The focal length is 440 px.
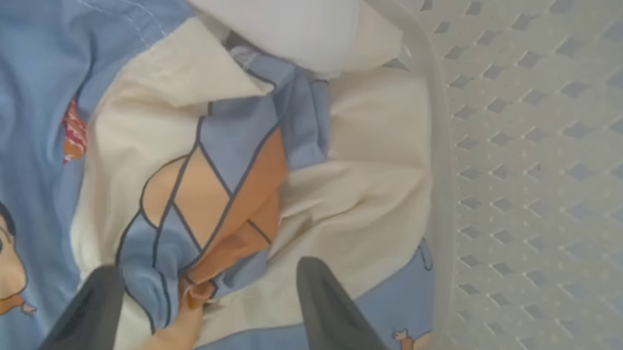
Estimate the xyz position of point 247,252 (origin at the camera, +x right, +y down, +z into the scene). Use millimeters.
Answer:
(-20, 25, 137)

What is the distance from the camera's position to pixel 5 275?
11.4 centimetres

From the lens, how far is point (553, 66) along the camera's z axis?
0.461 feet

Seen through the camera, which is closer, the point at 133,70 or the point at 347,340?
the point at 347,340

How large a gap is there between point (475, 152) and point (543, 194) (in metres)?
0.027

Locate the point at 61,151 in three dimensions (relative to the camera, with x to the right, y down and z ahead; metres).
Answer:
(-0.073, -0.007, 0.120)

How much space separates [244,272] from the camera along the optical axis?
0.141 meters

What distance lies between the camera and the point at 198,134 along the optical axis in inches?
5.08

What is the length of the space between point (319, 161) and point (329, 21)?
4.2 centimetres

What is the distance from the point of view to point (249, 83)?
4.95 inches

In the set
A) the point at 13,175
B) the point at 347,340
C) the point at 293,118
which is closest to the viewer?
the point at 347,340

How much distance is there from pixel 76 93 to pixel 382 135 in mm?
98

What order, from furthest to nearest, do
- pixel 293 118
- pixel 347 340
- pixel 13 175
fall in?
pixel 293 118 > pixel 13 175 > pixel 347 340

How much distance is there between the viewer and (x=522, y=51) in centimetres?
14.8

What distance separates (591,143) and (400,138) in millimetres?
50

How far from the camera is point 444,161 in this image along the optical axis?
0.578ft

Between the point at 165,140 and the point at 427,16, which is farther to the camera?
the point at 427,16

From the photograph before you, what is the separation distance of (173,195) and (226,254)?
0.082 feet

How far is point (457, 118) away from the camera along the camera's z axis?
0.554ft

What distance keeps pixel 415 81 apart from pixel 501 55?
0.026 meters

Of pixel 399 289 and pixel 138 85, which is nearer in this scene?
pixel 138 85

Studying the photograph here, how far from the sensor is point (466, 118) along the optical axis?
0.167m

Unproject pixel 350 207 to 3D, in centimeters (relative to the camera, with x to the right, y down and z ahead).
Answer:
(1.2, 1.1, 15.3)
